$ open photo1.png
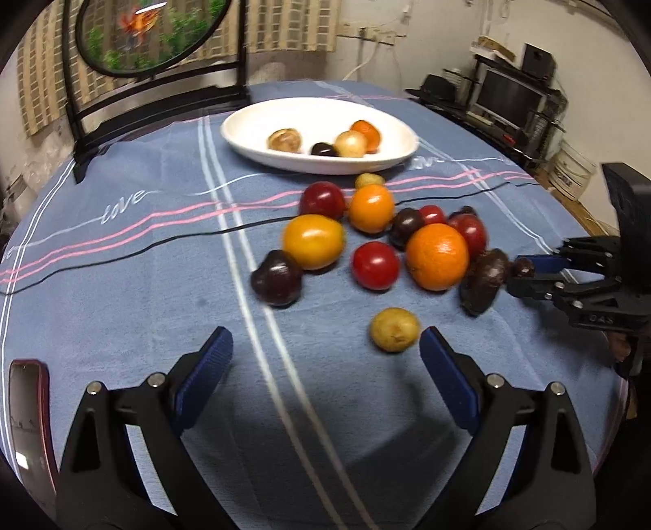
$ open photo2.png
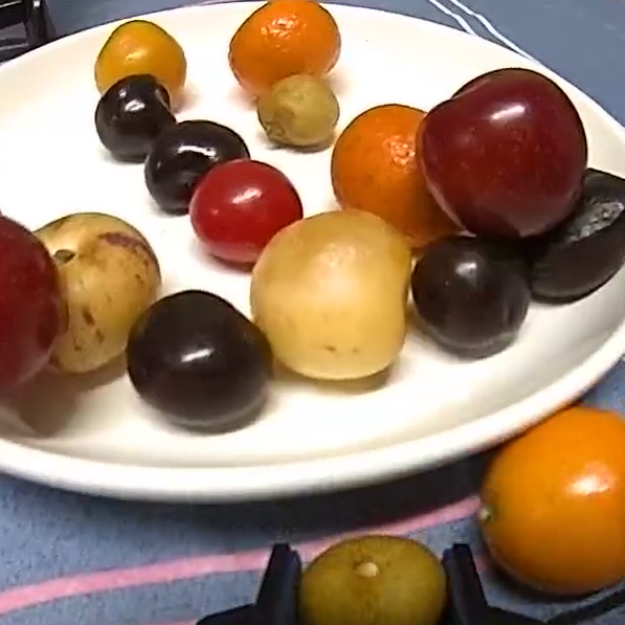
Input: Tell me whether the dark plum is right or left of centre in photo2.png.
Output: Left.
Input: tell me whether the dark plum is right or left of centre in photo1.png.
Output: Right.
